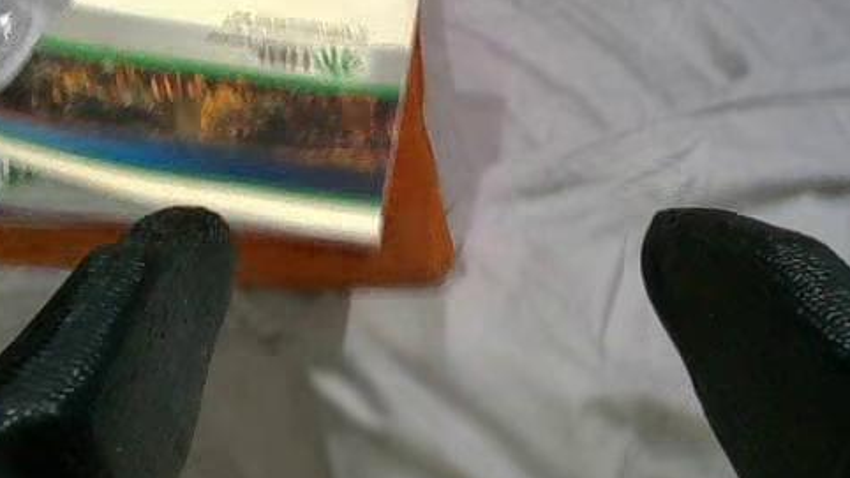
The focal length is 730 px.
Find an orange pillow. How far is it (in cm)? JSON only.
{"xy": [417, 253], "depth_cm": 36.4}
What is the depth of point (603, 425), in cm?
34.1
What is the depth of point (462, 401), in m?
0.341
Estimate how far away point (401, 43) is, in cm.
41.1
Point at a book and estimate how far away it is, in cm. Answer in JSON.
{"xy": [224, 67], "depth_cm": 38.4}
